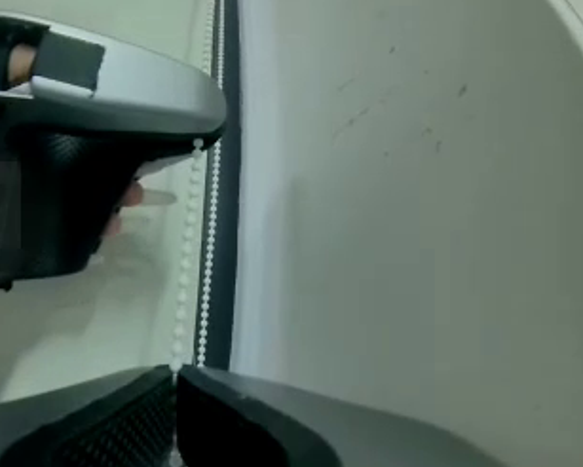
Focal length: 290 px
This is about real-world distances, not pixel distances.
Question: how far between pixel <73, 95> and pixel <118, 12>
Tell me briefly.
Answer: roughly 23.8 cm

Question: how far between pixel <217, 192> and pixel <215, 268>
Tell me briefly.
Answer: roughly 6.5 cm

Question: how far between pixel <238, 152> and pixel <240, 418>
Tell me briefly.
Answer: roughly 23.3 cm

